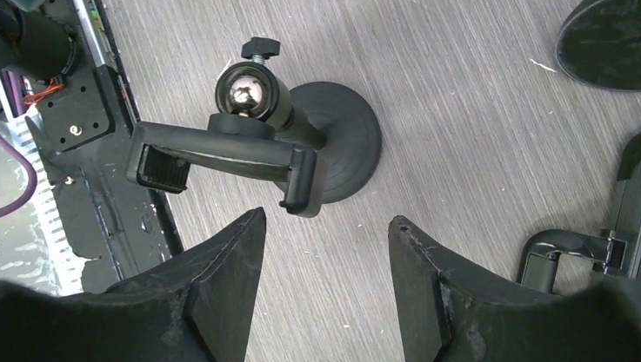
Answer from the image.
How far into the scene is the surface at (90,141), counting from the camera in millimeters? Digits only.
=> 389
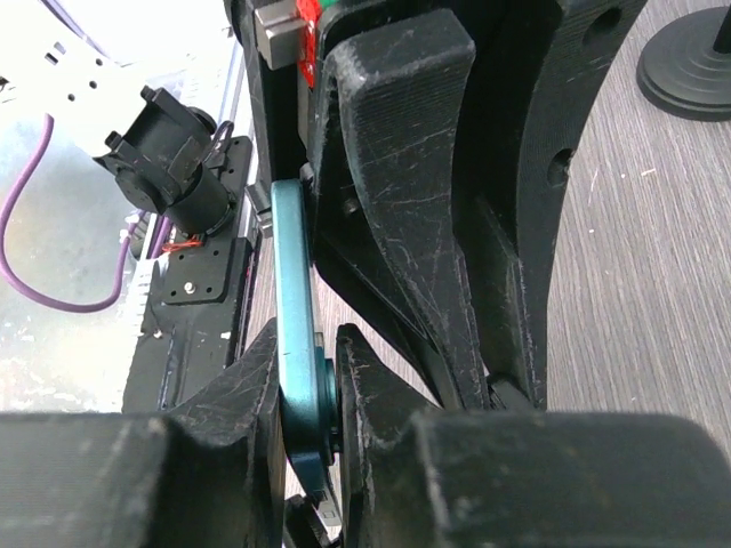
How far into the scene is the surface at (206,296), counting from the camera in millimeters? Digits only.
=> 454
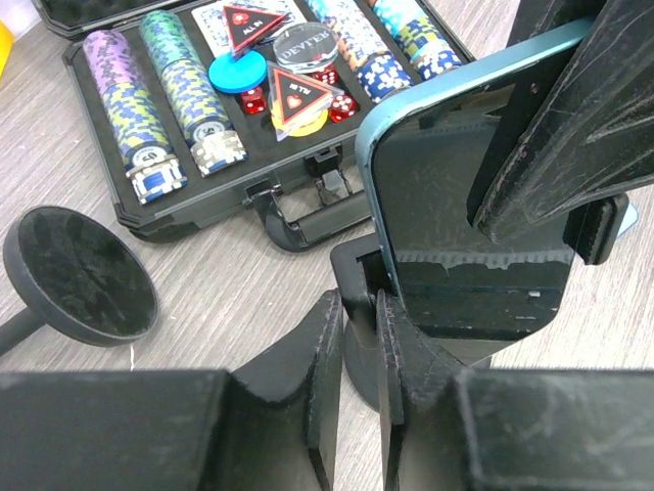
How far into the scene is the surface at (50,46), counting from the camera in millimeters? Digits only.
=> 496
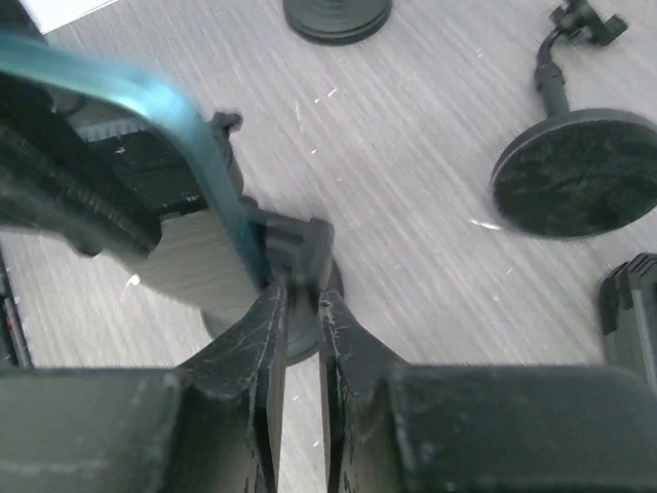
How far into the scene is the surface at (495,156), counting from the camera in millimeters? Digits only.
=> 390
